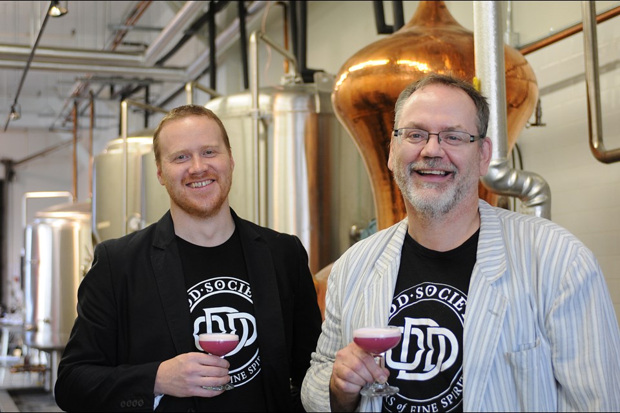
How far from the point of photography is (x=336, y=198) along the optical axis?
14.5ft

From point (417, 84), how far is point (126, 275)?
1.04m

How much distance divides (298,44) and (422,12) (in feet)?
7.44

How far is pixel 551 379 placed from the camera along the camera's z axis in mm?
1614

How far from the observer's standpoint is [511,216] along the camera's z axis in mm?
1840

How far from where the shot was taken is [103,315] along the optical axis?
2172 mm

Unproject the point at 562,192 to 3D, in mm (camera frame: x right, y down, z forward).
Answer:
(1364, -75, 3926)

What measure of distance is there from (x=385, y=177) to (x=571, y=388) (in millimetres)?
1881

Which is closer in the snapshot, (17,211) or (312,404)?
(312,404)

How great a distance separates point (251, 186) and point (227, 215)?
2.28m

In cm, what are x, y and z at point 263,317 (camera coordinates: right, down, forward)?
(-14, 33, 218)

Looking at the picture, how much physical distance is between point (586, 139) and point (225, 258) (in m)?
2.35

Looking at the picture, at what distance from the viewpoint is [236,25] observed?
737 centimetres

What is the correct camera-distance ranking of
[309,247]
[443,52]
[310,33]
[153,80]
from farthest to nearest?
1. [153,80]
2. [310,33]
3. [309,247]
4. [443,52]

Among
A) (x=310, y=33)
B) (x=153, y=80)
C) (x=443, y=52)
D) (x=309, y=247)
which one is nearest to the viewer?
(x=443, y=52)

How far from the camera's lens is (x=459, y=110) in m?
1.83

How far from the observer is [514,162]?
3992 millimetres

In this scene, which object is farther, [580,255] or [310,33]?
[310,33]

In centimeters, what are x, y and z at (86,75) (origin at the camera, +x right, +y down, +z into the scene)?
(-304, -179, 989)

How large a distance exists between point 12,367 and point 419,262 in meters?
9.73

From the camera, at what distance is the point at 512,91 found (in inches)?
125

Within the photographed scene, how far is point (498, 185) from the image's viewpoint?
8.81ft

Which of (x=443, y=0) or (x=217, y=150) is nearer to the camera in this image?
(x=217, y=150)
